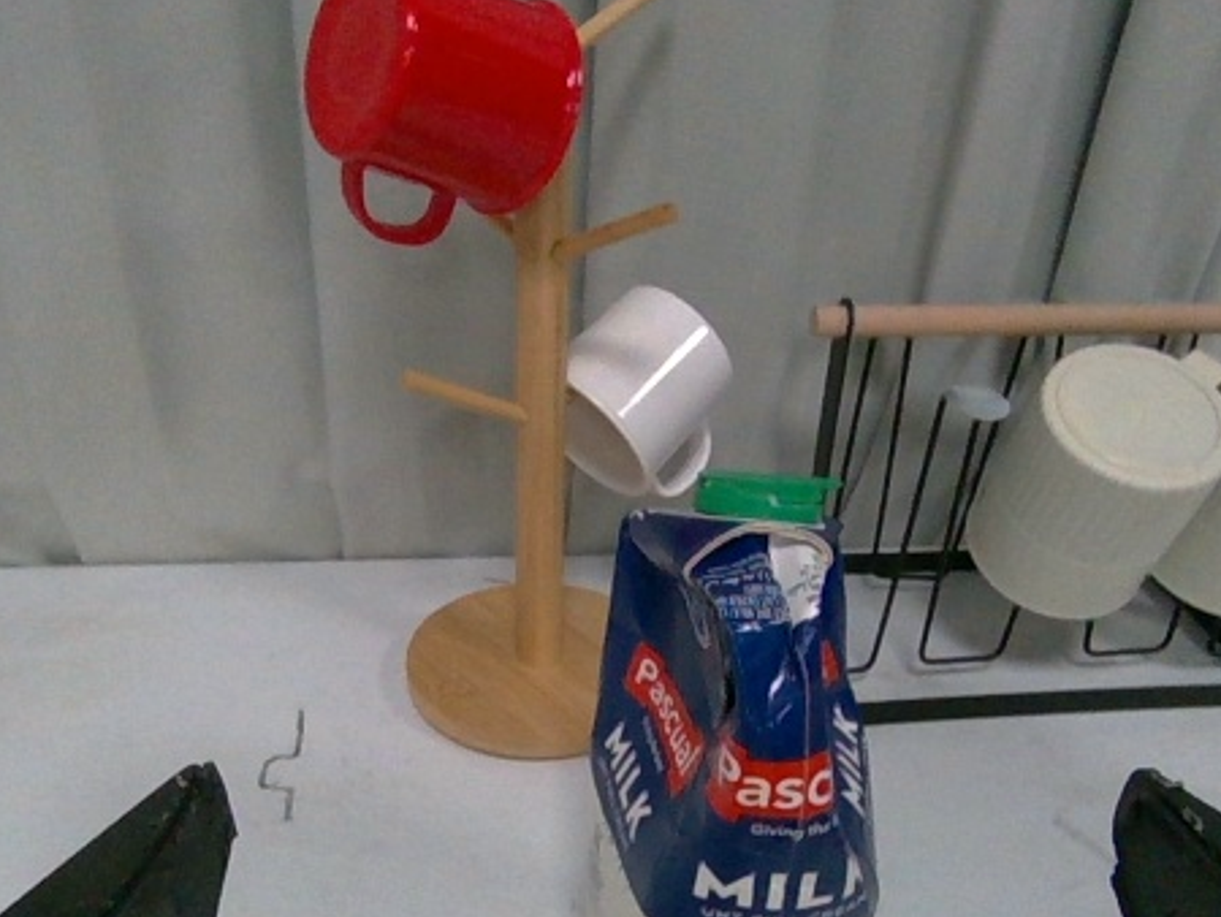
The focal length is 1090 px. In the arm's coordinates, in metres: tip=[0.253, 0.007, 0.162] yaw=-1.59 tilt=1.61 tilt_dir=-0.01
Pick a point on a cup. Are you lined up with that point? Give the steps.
Cup: pixel (440, 77)
Going straight down, the gripper lands: below the image
Error right in the image ≈ -0.045 m
Error up in the image ≈ 0.275 m
Image right, in the arm's axes = (cos(yaw), sin(yaw)) = (cos(-1.59), sin(-1.59)) = (-0.019, -1.000)
Image up, in the arm's axes = (-sin(yaw), cos(yaw)) = (1.000, -0.019)
Move = error right * image right + error up * image up = -0.045 * (-0.019, -1.000) + 0.275 * (1.000, -0.019) = (0.276, 0.040) m
Goal = tip + move = (0.253, 0.007) + (0.276, 0.040) = (0.529, 0.047) m
Length of the move = sqrt(0.276^2 + 0.040^2) = 0.279 m
Lined up (within 0.02 m)? 0.279 >= 0.02, so no
